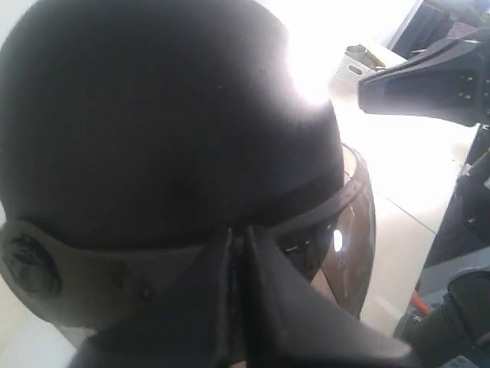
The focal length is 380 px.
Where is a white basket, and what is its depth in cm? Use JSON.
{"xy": [351, 70], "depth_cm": 128.6}
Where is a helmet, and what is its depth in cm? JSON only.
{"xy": [161, 126], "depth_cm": 13.7}
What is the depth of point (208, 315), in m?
0.065
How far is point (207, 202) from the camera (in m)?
0.137
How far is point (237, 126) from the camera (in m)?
0.140
